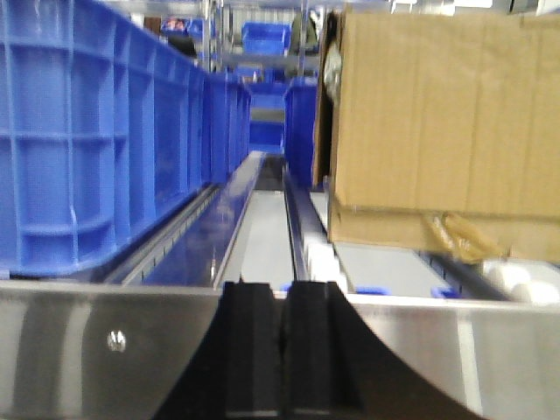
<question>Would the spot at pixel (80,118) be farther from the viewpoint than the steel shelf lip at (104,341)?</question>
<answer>yes</answer>
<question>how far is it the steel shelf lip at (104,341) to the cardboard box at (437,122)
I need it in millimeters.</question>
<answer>294 mm</answer>
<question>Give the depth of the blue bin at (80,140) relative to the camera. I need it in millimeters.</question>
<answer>272 mm</answer>
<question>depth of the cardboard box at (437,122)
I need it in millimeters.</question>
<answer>360 mm</answer>
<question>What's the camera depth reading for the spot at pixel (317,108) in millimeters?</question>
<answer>397 mm</answer>
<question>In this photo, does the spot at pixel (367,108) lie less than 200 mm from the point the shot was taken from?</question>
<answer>no</answer>
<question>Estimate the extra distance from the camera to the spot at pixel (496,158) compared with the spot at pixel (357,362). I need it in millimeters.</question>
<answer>281 mm</answer>
